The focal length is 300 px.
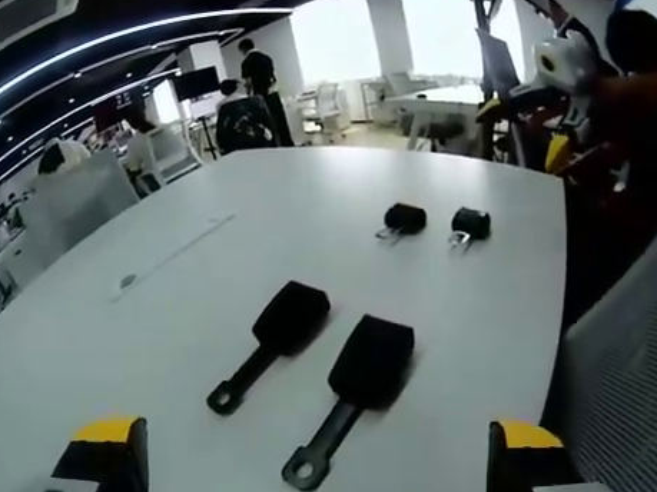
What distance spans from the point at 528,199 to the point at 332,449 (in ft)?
1.632

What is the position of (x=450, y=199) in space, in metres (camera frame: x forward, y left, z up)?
(0.487, -0.207, 0.082)

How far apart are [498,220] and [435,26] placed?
4079 mm

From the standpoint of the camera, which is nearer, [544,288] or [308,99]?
[544,288]

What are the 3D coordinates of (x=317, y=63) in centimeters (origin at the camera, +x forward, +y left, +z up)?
(426.9, 15.6, 295.2)

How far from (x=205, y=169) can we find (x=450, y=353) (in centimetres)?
104.7

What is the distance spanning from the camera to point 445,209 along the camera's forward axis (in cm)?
46.1

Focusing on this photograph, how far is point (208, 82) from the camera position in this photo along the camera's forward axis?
3282mm

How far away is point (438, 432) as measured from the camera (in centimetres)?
18.6

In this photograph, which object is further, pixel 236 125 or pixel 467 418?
pixel 236 125

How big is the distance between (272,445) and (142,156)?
284.0cm

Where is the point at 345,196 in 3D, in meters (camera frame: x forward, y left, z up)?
(0.563, -0.032, 0.092)

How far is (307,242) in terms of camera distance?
449 millimetres

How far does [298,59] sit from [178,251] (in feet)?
16.379

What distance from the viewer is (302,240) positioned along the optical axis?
455 mm

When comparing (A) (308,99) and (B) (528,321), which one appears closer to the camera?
(B) (528,321)

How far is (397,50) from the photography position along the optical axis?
354.3cm

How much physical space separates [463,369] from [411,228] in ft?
0.741

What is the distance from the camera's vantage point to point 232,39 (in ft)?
15.482

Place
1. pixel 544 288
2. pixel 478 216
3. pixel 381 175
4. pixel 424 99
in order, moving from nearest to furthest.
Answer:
pixel 544 288 → pixel 478 216 → pixel 381 175 → pixel 424 99

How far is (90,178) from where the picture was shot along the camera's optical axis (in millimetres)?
842

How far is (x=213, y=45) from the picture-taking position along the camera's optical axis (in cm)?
457.3

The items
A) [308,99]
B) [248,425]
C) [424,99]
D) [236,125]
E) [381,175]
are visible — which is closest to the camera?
[248,425]
